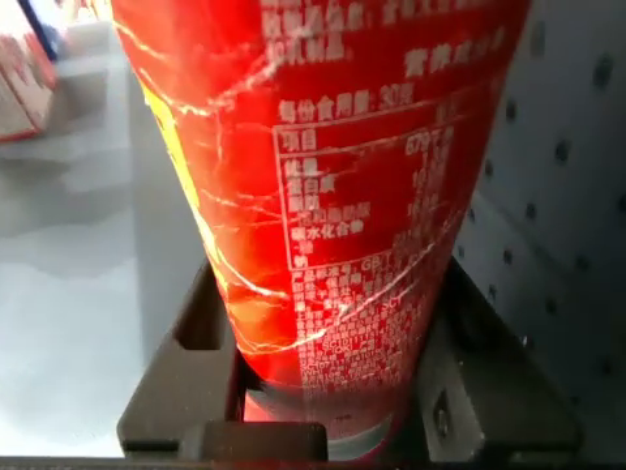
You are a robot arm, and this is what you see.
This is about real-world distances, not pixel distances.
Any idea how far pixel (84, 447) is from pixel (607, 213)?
approximately 21.5 centimetres
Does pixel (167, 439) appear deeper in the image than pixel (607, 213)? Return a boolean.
false
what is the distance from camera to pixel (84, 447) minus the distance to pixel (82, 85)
approximately -20.9 centimetres
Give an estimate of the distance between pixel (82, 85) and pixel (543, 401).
approximately 43.9 centimetres
